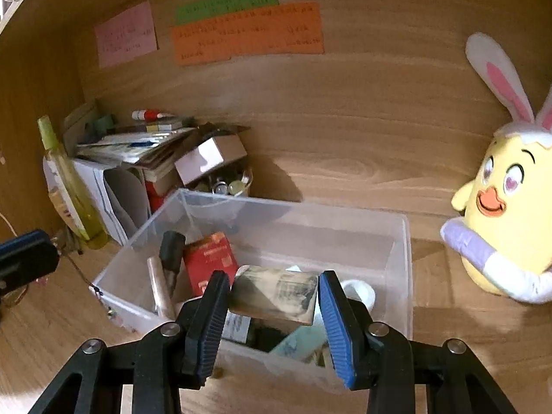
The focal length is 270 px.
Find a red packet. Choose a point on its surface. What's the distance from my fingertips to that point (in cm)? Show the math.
Where the fingertips would meet: at (273, 286), depth ≈ 12.9 cm
Red packet: at (209, 254), depth ≈ 28.7 cm
Ahead = object depth − fingertip depth = 28.7 − 12.9 = 15.8 cm
Right of the fingertips ≈ -6.9 cm
Down from the fingertips ≈ 1.0 cm
Straight-line distance = √(ahead² + right² + down²) = √(15.8² + (-6.9)² + 1.0²) = 17.3 cm
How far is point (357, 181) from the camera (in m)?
0.352
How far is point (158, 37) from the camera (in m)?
0.310
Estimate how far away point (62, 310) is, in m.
0.262
